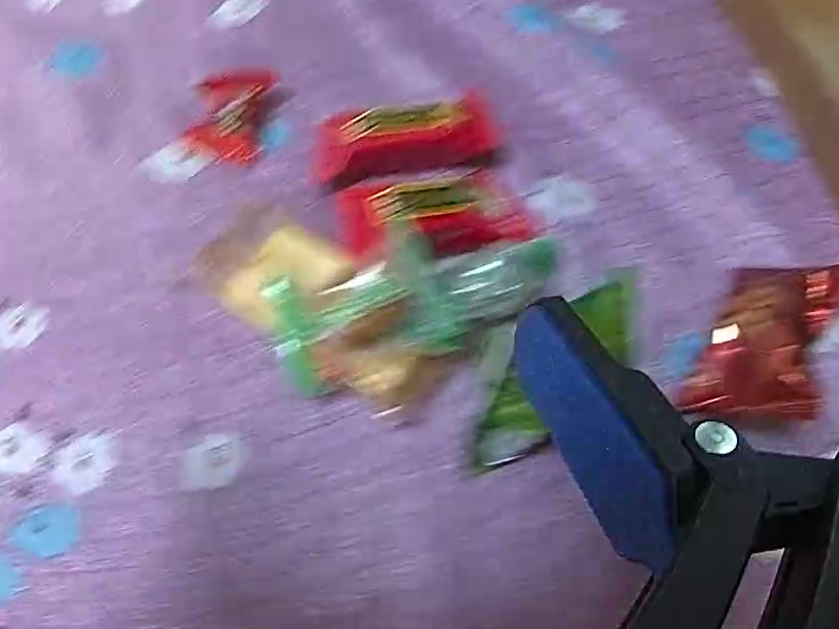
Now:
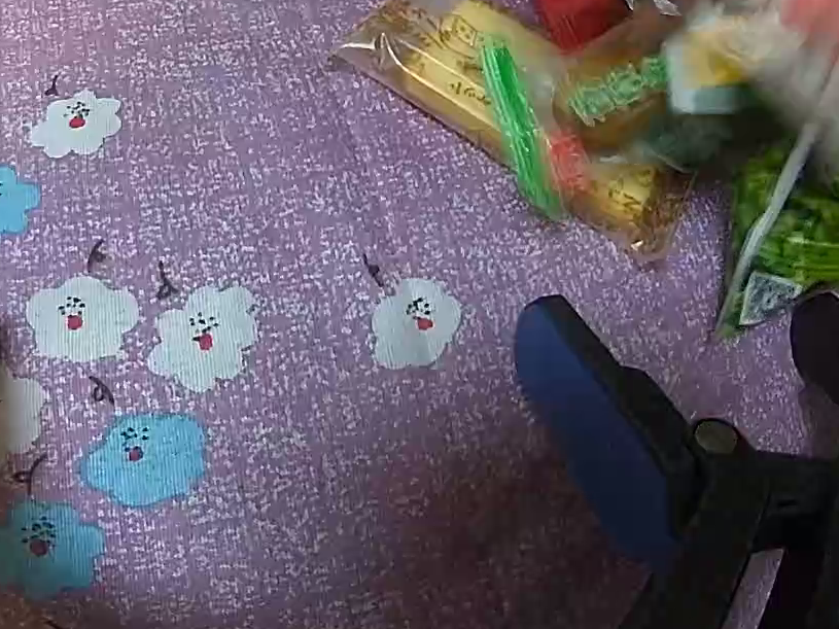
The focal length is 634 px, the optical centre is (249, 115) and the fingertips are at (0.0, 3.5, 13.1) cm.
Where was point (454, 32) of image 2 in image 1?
[268, 256]
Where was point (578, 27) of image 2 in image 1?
[365, 243]
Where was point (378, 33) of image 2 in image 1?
[206, 264]
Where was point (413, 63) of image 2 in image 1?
[235, 283]
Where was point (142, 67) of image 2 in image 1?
[62, 286]
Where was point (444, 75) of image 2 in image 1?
[255, 291]
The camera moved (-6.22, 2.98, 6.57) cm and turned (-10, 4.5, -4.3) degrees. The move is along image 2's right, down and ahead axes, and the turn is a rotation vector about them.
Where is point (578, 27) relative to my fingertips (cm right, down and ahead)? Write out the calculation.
Match in image 1: (365, 243)
Lens distortion: too large to triangulate
Depth ~ 14.2 cm
Right of the camera ~ 8.2 cm
Down from the camera ~ -2.2 cm
Offset = (right, down, depth) - fingertips = (8.2, -2.2, 14.2) - (0.0, 3.5, 13.1) = (8.2, -5.7, 1.1) cm
Is that point where the fingertips would close? no
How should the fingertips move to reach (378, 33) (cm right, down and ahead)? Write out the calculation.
Match in image 1: (206, 264)
Lens distortion: small
Without the rotation = (206, 264) rotated by (10, -4.5, 4.3) degrees = (150, 146)
Disparity in x = 150 - 378 = -228 px
Pixels from centre = 150 - 249 = -99 px
Depth = (focal length * move right - pixels from centre * move ahead) / disparity = (634 * (-6.22) - (-99) * 6.57) / (-228) = (-3943.48 - (-650.43)) / (-228) = -3293.05 / (-228) = 14.4 cm
Right of the camera = (x - centre x) * depth / focal length = (378 - 249) * 14.4 / 634 = 2.9 cm
Down from the camera = (y - centre y) * depth / focal length = (33 - 115) * 14.4 / 634 = -1.9 cm
Offset = (right, down, depth) - fingertips = (2.9, -1.9, 14.4) - (0.0, 3.5, 13.1) = (2.9, -5.4, 1.3) cm
Is that point where the fingertips would close? no
